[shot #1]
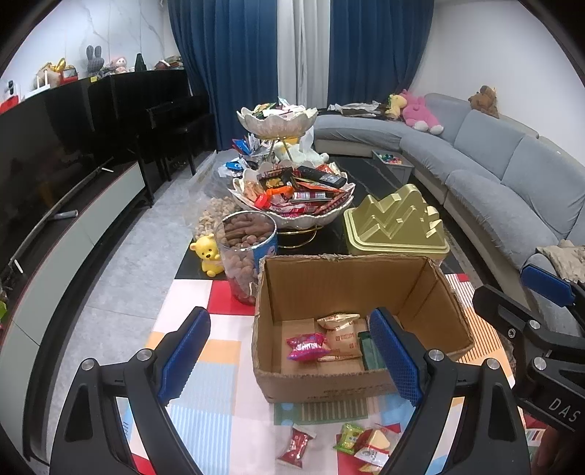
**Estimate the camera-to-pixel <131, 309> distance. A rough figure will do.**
~82 centimeters.

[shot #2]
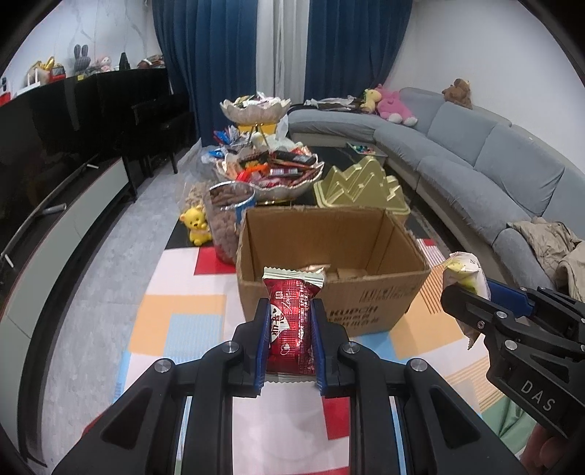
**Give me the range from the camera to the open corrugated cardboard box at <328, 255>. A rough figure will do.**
~40 centimeters.

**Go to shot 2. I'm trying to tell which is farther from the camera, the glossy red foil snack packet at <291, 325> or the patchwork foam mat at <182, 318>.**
The patchwork foam mat.

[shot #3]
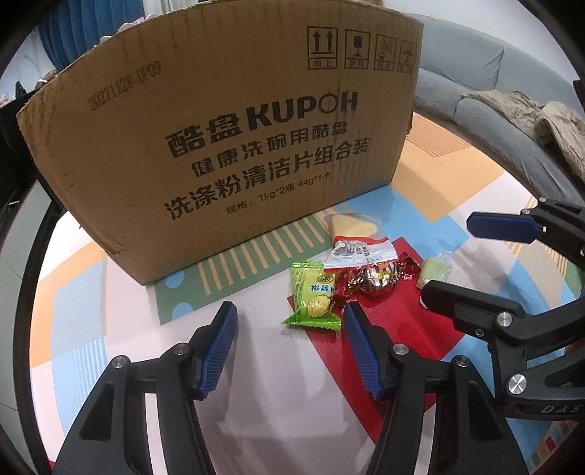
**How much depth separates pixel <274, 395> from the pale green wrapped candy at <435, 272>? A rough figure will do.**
~2 centimeters.

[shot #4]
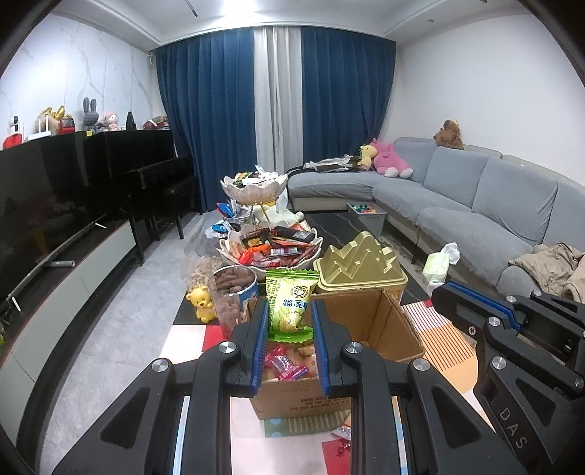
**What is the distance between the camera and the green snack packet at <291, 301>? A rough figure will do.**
~12 centimeters.

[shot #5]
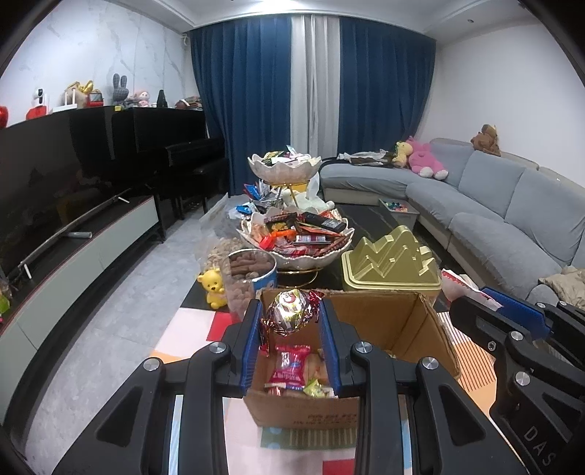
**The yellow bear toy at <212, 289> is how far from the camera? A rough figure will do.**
~45 centimeters.

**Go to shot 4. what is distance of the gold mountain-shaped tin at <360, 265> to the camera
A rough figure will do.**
~44 centimeters.

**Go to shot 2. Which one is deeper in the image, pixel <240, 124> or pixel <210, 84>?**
Pixel <210, 84>.

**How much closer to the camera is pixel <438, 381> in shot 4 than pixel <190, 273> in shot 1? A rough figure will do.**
40 centimeters.

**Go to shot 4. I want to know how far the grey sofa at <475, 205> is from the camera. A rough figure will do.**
~123 centimeters.

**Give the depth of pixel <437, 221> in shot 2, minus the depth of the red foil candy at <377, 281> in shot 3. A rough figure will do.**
112 centimeters.

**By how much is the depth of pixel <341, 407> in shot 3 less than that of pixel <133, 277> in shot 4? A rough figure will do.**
127 centimeters.

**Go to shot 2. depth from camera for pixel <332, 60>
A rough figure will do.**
~185 centimeters.

